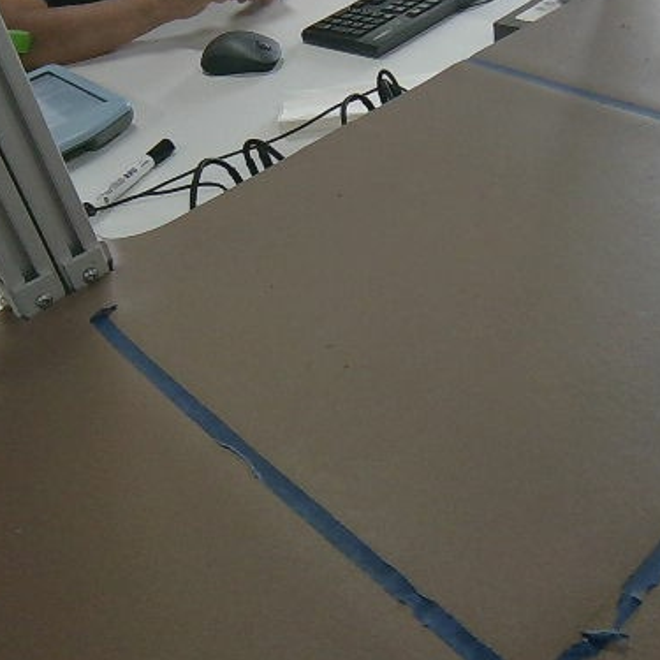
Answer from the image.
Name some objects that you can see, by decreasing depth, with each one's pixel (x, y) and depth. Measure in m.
black computer mouse: [234, 51]; 1.017 m
black cable: [386, 88]; 0.752 m

